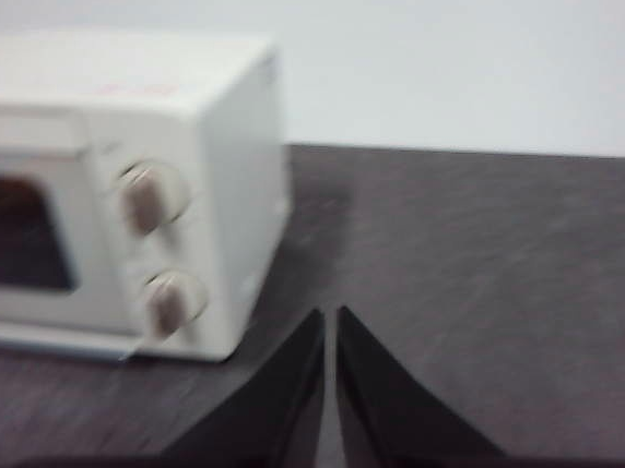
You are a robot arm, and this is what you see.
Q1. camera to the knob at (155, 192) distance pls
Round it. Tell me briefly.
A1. Roughly 26 centimetres.

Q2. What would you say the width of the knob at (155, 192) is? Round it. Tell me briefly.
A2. Something like 3 centimetres.

